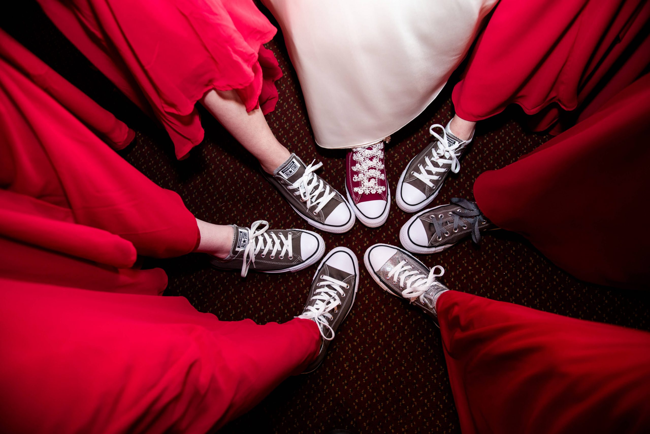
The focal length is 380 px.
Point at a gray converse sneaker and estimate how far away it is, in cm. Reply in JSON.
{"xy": [332, 296], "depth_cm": 80.8}
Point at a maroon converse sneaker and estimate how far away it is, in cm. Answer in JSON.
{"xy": [368, 184], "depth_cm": 82.3}
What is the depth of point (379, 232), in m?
0.863
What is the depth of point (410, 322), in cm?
82.6
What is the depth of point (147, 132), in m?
0.922
